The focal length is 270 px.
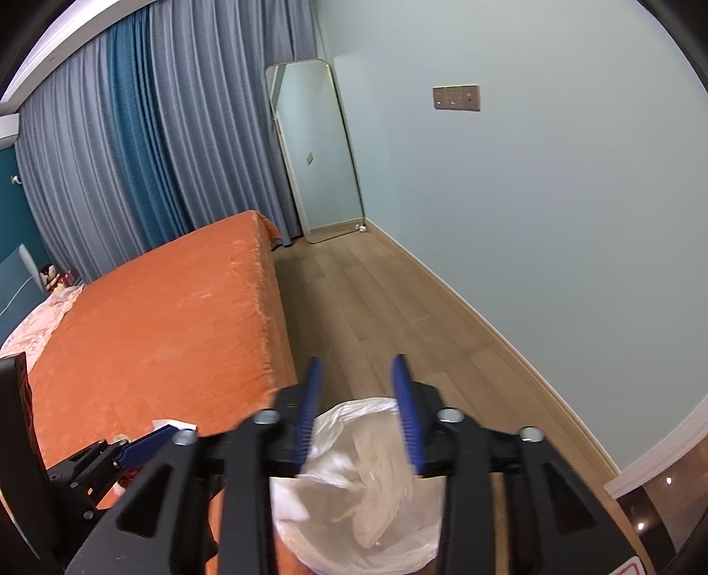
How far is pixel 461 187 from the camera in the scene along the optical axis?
0.940 meters

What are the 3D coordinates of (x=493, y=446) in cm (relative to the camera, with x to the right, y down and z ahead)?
(4.3, 4.7, 6.9)

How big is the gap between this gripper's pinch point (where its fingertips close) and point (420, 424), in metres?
0.053

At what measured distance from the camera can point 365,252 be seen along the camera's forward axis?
6.009 feet

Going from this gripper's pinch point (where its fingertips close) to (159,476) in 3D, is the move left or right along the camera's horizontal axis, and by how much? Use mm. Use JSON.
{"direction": "left", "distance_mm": 57}

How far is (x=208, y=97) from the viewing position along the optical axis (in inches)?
51.25

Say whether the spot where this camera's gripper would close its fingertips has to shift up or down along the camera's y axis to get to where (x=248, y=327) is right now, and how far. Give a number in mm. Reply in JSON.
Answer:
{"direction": "down", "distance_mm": 37}

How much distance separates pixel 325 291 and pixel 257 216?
56.5 centimetres

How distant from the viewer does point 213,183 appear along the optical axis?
166.6cm

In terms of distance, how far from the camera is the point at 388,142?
1318 mm

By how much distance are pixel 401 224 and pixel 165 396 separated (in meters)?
1.454

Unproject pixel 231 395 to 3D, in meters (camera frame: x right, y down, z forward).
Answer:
(-0.235, 0.185, 0.458)

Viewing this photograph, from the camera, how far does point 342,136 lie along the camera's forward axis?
71.69 inches

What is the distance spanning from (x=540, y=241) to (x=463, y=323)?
1.913ft

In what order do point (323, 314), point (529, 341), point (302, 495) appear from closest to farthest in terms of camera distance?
point (302, 495)
point (529, 341)
point (323, 314)

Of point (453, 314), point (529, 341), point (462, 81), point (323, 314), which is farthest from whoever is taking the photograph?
point (323, 314)

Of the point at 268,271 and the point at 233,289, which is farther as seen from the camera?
the point at 268,271

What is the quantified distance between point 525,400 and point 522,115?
0.936 metres

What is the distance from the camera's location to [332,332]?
4.154 ft

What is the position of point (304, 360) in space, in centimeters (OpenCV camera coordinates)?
(-22.1, 27.2, 114.9)

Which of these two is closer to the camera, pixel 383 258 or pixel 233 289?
pixel 233 289

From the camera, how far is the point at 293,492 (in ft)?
0.974

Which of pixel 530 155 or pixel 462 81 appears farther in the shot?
pixel 462 81

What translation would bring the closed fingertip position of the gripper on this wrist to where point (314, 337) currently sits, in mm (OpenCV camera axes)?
(-189, 148, 1129)

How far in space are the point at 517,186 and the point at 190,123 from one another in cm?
196.3

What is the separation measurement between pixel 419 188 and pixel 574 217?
824 mm

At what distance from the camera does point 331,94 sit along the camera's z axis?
163.8 centimetres
